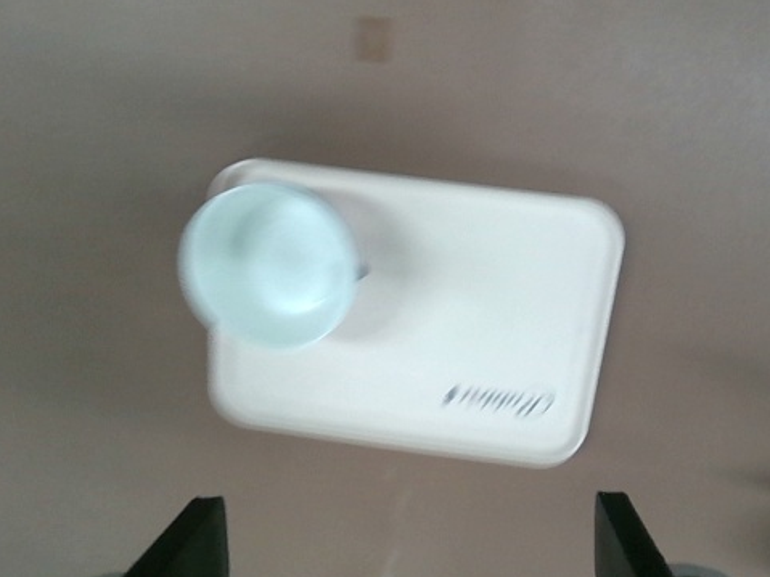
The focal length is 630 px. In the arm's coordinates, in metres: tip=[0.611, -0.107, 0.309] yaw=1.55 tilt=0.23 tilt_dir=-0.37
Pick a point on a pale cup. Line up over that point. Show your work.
Pale cup: at (269, 264)
Where the gripper would land: (473, 225)
Error right in the picture: about -0.153 m
Error up in the picture: about -0.025 m
Picture right, in the arm's axes = (cos(yaw), sin(yaw)) = (cos(1.55), sin(1.55)) = (0.021, 1.000)
Picture up, in the arm's axes = (-sin(yaw), cos(yaw)) = (-1.000, 0.021)
Move = error right * picture right + error up * picture up = -0.153 * (0.021, 1.000) + (-0.025) * (-1.000, 0.021) = (0.022, -0.154) m
Goal = tip + move = (0.611, -0.107) + (0.022, -0.154) = (0.633, -0.261) m
Length of the move = sqrt(0.022^2 + (-0.154)^2) = 0.156 m
Lined up to begin with (within 0.02 m)? 0.156 >= 0.02, so no
